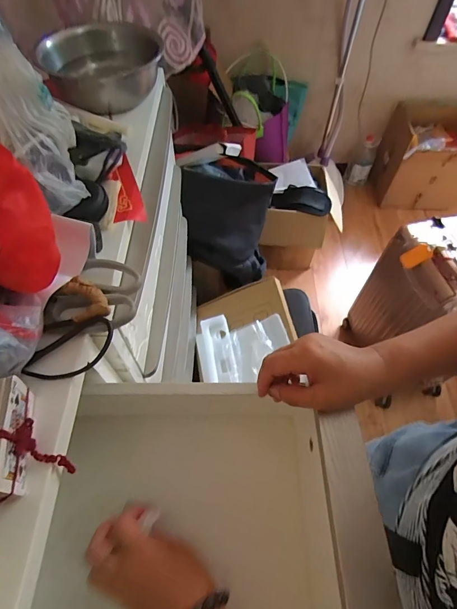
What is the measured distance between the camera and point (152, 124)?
685 millimetres

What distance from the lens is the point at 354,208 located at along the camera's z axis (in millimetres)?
1881

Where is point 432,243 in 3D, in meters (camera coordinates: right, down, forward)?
(0.563, -0.169, 0.967)

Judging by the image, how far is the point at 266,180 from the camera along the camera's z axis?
1153 millimetres

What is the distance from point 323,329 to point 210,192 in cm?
81.0

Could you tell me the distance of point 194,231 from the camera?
106.5 centimetres

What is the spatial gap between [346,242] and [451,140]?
622 millimetres

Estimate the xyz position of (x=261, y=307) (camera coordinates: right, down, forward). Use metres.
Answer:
(0.107, 0.008, 1.125)

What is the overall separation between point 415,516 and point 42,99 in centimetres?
61.0

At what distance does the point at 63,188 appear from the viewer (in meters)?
0.395

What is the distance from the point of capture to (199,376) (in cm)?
108.8

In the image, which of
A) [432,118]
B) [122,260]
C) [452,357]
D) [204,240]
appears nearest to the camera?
[452,357]

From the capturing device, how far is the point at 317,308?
1.578 meters

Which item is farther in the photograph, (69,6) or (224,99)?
(224,99)

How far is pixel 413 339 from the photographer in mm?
347

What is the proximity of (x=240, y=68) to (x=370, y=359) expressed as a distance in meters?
1.553

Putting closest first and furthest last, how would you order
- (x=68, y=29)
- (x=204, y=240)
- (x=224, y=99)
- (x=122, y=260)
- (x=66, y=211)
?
(x=66, y=211), (x=122, y=260), (x=68, y=29), (x=204, y=240), (x=224, y=99)

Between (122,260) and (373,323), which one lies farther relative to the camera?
(373,323)

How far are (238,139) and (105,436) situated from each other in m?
1.244

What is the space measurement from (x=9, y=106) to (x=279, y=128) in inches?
50.43

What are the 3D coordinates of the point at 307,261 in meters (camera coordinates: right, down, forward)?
(0.370, -0.204, 1.643)

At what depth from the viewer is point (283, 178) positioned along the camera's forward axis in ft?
4.850

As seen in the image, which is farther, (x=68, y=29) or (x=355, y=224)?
(x=355, y=224)
